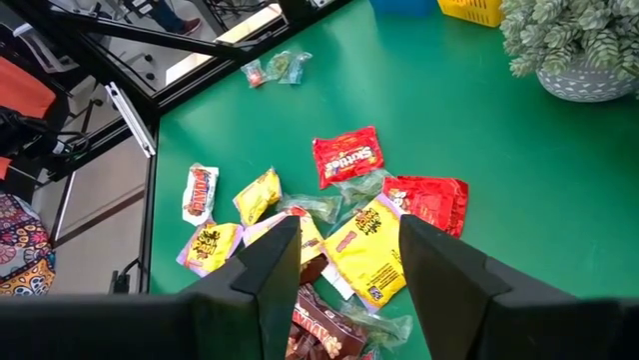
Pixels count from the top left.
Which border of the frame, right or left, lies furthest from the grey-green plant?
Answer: left
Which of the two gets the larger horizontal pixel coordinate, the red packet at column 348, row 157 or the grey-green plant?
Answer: the grey-green plant
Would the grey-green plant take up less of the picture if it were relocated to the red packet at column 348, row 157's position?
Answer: yes
